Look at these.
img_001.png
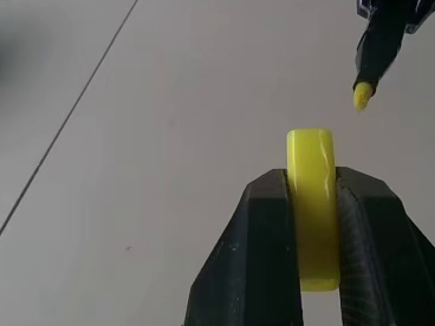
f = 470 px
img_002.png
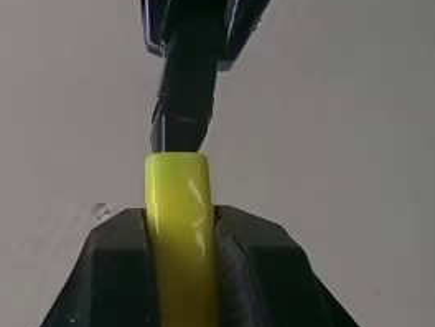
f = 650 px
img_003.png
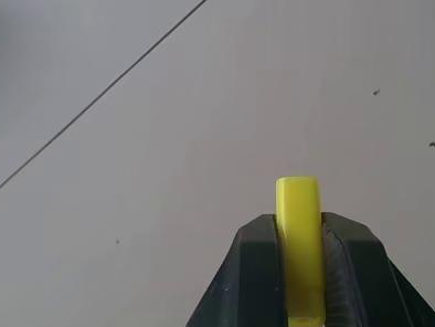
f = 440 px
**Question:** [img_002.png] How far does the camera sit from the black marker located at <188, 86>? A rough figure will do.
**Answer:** 11 centimeters

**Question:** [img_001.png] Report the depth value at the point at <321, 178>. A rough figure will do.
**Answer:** 9 centimeters

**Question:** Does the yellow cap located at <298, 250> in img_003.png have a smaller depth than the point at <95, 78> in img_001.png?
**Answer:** yes

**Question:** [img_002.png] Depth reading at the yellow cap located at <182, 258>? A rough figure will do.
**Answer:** 9 centimeters

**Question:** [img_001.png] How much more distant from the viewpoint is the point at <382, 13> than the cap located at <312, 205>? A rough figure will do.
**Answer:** 3 centimeters

